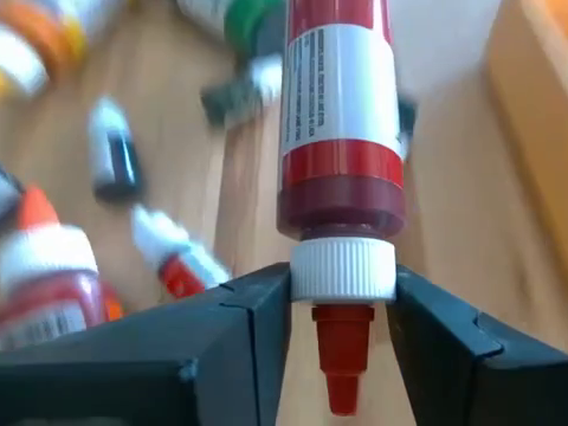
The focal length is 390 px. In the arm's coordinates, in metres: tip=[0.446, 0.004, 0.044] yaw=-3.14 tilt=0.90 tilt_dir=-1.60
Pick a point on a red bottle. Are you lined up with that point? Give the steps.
Red bottle: pixel (342, 118)
Where the gripper would land if lowered straight down: (342, 280)
Gap right in the picture ≈ -0.003 m
Gap up in the picture ≈ 0.031 m
Picture right, in the arm's axes = (cos(yaw), sin(yaw)) = (cos(-3.14), sin(-3.14)) = (-1.000, -0.002)
Picture up, in the arm's axes = (-sin(yaw), cos(yaw)) = (0.002, -1.000)
Move = gap right × picture right + gap up × picture up = -0.003 × (-1.000, -0.002) + 0.031 × (0.002, -1.000) = (0.003, -0.031) m
New position = tip + move = (0.446, 0.004) + (0.003, -0.031) = (0.449, -0.027) m
Distance to move = √(0.003² + (-0.031)²) = 0.031 m
Lined up (within 0.02 m)? 0.031 ≥ 0.02, so no
